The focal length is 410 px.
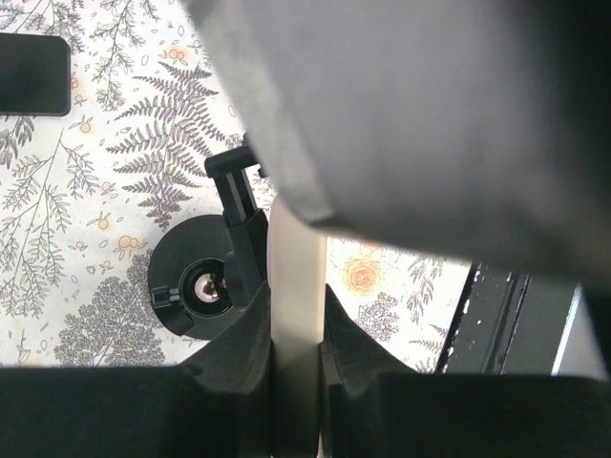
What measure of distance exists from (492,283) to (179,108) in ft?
1.193

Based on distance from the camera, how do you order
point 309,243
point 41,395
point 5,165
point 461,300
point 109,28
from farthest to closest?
point 461,300 → point 109,28 → point 5,165 → point 309,243 → point 41,395

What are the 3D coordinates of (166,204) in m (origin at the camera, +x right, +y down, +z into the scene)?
(-0.127, -0.022, 0.375)

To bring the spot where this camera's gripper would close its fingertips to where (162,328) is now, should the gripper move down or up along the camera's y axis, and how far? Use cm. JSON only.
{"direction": "down", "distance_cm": 6.9}

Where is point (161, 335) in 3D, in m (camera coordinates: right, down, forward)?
(-0.129, 0.095, 0.365)

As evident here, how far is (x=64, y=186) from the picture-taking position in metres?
0.359

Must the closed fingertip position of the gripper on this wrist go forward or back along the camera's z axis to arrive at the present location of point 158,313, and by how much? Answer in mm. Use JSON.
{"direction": "forward", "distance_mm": 206}

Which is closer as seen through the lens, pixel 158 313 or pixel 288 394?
pixel 288 394

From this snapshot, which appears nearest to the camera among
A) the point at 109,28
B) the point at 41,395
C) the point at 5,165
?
the point at 41,395

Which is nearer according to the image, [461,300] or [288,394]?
[288,394]

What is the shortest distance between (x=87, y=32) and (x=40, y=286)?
0.232m

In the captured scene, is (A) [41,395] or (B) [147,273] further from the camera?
(B) [147,273]

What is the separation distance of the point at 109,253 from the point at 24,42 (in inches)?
7.80

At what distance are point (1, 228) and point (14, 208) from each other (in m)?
0.020

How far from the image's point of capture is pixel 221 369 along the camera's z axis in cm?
7.1

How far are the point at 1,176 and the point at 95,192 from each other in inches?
3.05

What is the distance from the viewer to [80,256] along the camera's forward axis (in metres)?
0.357

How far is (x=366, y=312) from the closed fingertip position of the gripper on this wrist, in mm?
272

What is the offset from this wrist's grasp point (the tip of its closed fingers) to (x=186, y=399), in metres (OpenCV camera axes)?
(-0.009, -0.004, -0.109)

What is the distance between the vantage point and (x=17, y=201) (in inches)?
13.78

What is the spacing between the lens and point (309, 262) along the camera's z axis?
0.292 ft

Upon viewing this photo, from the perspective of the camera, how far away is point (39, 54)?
0.357 meters

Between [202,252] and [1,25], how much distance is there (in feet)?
0.878

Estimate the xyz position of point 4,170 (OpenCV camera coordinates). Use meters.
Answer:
(-0.260, -0.051, 0.350)

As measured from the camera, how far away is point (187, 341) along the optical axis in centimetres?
37.0

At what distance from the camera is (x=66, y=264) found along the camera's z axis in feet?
1.161

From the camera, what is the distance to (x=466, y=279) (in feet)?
1.415
